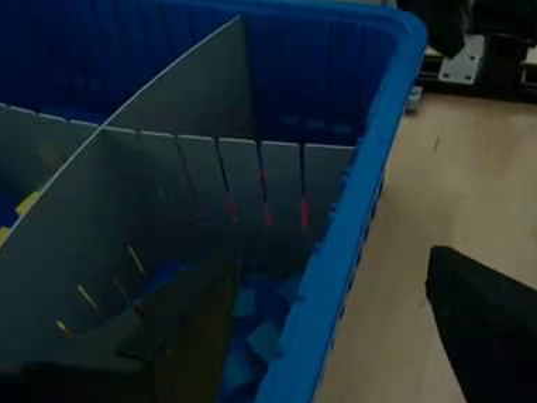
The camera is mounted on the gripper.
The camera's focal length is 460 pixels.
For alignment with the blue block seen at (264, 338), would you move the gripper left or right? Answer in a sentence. With respect to the fingers, the blue block seen at (264, 338) is located on the left.
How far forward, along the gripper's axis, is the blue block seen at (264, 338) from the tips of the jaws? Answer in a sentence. The remaining forward travel before the fingers are even with the blue block seen at (264, 338) is 0.233 m.
